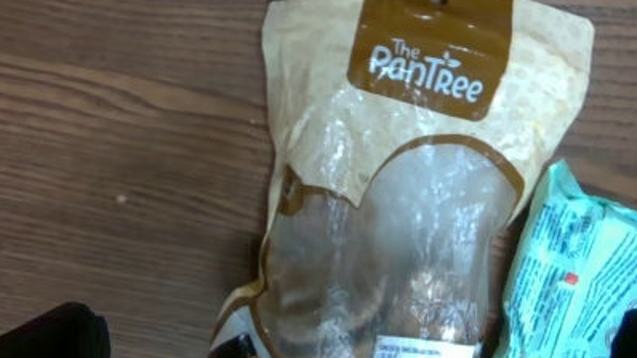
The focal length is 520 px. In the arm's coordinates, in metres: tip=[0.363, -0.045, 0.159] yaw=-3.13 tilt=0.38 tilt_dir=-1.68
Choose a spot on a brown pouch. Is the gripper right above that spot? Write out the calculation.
Brown pouch: pixel (399, 184)
Going straight down, the gripper lands at: (336, 205)
Gap right in the picture ≈ 0.028 m
Gap up in the picture ≈ 0.007 m
Picture right, in the arm's axes = (cos(yaw), sin(yaw)) = (cos(-3.13), sin(-3.13)) = (-1.000, -0.012)
Picture up, in the arm's axes = (-sin(yaw), cos(yaw)) = (0.012, -1.000)
Move = gap right × picture right + gap up × picture up = 0.028 × (-1.000, -0.012) + 0.007 × (0.012, -1.000) = (-0.028, -0.007) m
Target = tip + move = (0.363, -0.045) + (-0.028, -0.007) = (0.335, -0.052) m
Length of the move = √((-0.028)² + (-0.007)²) = 0.029 m
Lined up (within 0.02 m)? 0.029 ≥ 0.02, so no
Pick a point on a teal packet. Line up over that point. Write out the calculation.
Teal packet: pixel (583, 285)
Going straight down, the gripper lands at: (336, 205)
Gap right in the picture ≈ 0.115 m
Gap up in the picture ≈ -0.039 m
Picture right, in the arm's axes = (cos(yaw), sin(yaw)) = (cos(-3.13), sin(-3.13)) = (-1.000, -0.012)
Picture up, in the arm's axes = (-sin(yaw), cos(yaw)) = (0.012, -1.000)
Move = gap right × picture right + gap up × picture up = 0.115 × (-1.000, -0.012) + (-0.039) × (0.012, -1.000) = (-0.115, 0.038) m
Target = tip + move = (0.363, -0.045) + (-0.115, 0.038) = (0.248, -0.007) m
Length of the move = √((-0.115)² + 0.038²) = 0.121 m
Lined up to begin with (within 0.02 m)? 0.121 ≥ 0.02, so no
